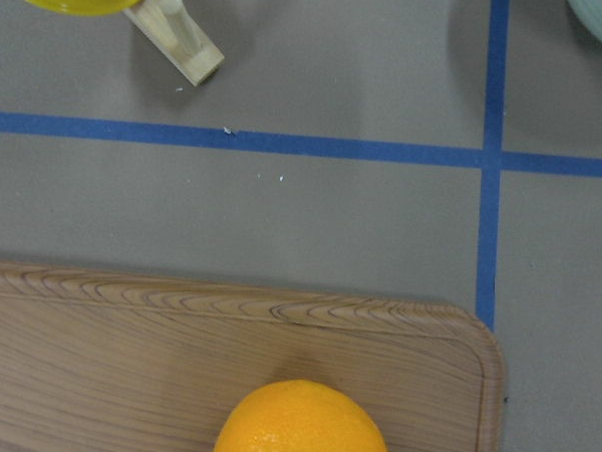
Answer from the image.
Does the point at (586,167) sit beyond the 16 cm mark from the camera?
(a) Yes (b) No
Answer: (a)
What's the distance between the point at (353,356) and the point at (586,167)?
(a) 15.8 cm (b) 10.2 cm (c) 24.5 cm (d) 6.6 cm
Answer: (a)
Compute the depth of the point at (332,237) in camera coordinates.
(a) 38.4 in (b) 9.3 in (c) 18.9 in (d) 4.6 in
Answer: (b)
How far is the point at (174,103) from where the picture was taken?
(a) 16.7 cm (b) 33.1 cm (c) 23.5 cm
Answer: (c)
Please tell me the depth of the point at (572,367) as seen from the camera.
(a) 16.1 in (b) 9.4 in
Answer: (b)
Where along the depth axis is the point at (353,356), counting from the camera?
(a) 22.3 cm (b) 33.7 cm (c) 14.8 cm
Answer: (a)
